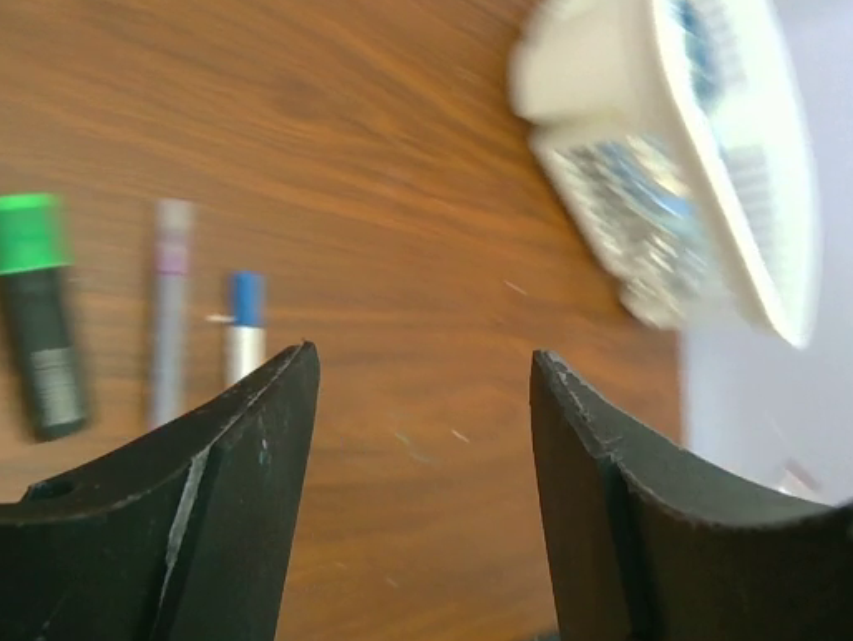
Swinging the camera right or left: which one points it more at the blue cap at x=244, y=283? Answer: Left.
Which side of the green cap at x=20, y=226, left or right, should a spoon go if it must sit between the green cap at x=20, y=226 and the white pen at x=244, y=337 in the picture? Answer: Right.
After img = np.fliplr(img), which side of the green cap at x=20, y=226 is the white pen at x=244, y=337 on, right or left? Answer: Left.
